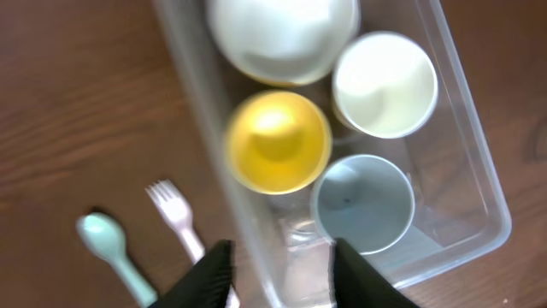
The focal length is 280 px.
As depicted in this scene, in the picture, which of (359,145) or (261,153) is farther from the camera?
(359,145)

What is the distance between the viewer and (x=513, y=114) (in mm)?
294

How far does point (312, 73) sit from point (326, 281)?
0.220 m

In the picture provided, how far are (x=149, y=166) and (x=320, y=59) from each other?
0.210 m

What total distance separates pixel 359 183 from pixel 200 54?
21.2 centimetres

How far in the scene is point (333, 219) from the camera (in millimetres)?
268

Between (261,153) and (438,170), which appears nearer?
(261,153)

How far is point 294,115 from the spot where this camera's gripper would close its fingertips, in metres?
0.142

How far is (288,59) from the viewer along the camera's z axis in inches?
11.04

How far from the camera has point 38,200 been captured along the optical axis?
300 mm

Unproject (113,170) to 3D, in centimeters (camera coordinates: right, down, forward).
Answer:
(-17.6, 1.7, 29.8)

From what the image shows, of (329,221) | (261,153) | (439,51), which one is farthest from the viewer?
(439,51)

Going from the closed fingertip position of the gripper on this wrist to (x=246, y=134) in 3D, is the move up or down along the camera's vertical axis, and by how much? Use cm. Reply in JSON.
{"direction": "up", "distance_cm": 4.9}

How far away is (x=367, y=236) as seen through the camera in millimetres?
233

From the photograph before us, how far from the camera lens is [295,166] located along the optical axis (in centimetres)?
22.5

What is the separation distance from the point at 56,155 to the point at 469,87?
1.479ft

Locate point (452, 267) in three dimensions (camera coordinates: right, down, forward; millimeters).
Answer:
(194, 123, 301)

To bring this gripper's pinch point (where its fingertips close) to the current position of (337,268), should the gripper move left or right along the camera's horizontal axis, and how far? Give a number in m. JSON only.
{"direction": "right", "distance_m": 0.020}

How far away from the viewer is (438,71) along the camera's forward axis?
0.293m

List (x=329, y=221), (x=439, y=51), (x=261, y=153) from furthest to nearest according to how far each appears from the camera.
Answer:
1. (x=439, y=51)
2. (x=329, y=221)
3. (x=261, y=153)

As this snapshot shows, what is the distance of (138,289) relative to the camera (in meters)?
0.294

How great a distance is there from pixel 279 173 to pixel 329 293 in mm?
166

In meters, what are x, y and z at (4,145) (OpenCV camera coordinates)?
(-0.293, -0.010, 0.298)

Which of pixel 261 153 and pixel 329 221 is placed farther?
pixel 329 221

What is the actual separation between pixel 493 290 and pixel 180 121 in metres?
0.386

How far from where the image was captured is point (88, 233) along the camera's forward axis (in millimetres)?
291

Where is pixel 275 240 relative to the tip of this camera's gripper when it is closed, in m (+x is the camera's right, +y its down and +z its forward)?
(0.001, 0.059, 0.205)
